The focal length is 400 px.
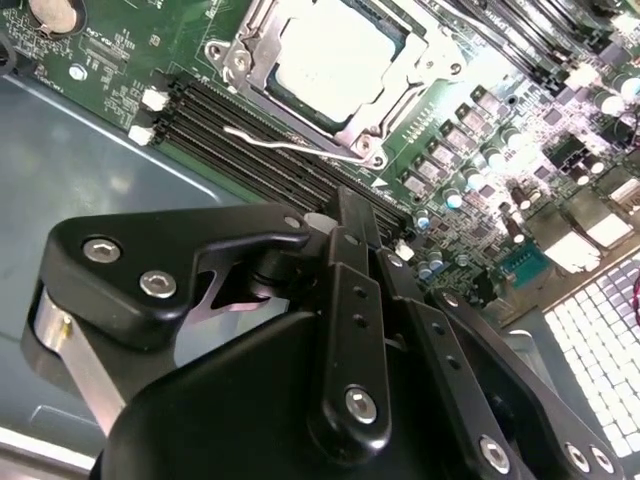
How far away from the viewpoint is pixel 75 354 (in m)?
0.072

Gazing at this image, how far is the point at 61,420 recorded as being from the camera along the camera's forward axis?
0.101 m

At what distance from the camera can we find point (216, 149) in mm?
206

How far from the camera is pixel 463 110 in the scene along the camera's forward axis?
18.7cm

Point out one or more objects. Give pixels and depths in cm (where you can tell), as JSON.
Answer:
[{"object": "cpu", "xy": [336, 55], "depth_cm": 17.1}, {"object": "thin wire lever", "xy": [284, 145]}]

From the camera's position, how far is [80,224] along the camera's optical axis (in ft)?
0.249

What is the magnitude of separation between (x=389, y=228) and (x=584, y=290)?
103 millimetres

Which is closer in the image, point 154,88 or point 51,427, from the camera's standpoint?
point 51,427

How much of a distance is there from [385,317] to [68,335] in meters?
0.072

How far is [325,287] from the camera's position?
0.094m

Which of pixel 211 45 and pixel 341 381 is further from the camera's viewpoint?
pixel 211 45

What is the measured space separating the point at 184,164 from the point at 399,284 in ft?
0.488

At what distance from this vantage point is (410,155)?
0.203 meters

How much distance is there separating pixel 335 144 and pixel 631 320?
6.16 inches

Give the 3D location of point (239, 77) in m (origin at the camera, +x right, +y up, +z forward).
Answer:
(-0.036, 0.074, 0.182)

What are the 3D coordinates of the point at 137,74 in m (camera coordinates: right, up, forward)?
(-0.087, 0.078, 0.189)

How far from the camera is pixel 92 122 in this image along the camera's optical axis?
0.652 feet

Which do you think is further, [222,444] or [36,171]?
[36,171]
